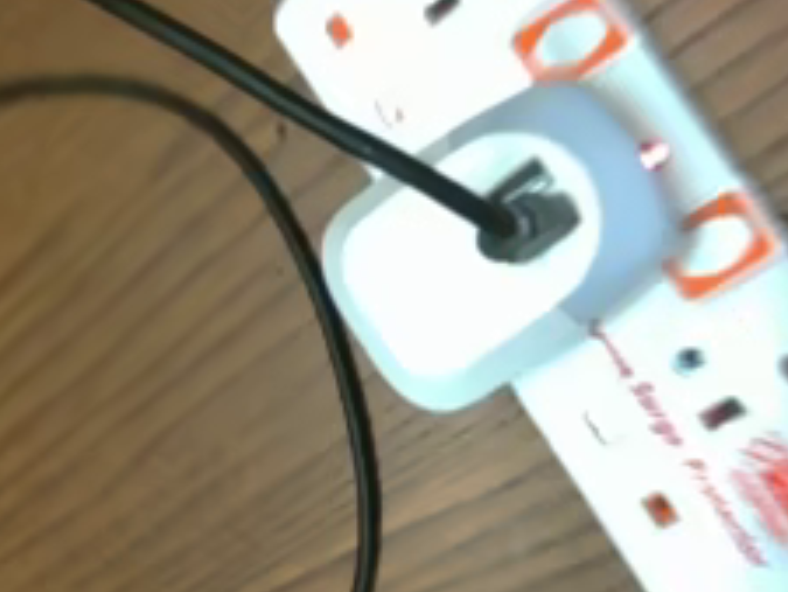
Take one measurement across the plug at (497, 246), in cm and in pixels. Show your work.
True size ≈ 6.6 cm
Endpoints: (355, 336), (640, 157)
Size in the image = √((640 − 355)² + (336 − 157)²) = 337 px
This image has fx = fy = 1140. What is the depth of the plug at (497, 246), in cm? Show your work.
Depth = focal length × true size / size in the image = 1140 × 6.6 / 337 = 22.3 cm
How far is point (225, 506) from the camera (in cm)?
31.8
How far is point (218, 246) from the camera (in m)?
0.31
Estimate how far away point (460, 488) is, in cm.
29.1
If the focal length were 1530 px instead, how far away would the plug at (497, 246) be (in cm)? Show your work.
Depth = focal length × true size / size in the image = 1530 × 6.6 / 337 = 30.0 cm
